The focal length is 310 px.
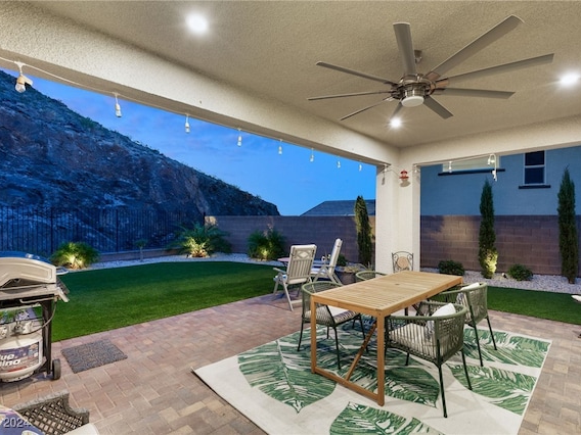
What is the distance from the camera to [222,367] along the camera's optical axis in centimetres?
297

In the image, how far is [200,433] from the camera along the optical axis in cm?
209

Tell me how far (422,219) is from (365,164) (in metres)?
2.91

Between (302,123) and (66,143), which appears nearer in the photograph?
(302,123)

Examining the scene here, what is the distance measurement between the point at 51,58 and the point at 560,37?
4.23 meters

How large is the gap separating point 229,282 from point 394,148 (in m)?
4.71

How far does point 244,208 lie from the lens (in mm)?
22645

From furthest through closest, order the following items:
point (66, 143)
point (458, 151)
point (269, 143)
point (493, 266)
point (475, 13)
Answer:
point (269, 143), point (66, 143), point (493, 266), point (458, 151), point (475, 13)

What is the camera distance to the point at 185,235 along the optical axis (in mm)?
11509

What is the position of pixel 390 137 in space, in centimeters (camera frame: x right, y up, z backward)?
(194, 156, -590)

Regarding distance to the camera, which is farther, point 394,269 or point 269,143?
point 269,143

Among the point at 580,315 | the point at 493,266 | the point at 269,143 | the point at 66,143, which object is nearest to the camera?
the point at 580,315

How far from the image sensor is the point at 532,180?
813 cm

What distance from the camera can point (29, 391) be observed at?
2.64 m

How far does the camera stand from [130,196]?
16728mm

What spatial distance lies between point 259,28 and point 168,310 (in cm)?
414

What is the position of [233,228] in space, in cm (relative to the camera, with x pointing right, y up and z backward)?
(-218, -41, -1194)

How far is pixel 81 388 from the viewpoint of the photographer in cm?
267

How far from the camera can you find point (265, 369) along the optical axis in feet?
9.60

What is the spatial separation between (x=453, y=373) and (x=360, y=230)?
559cm

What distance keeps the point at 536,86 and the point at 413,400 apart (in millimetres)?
3734

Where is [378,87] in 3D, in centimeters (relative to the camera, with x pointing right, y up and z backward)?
(104, 153, -356)

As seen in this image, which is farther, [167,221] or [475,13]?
[167,221]
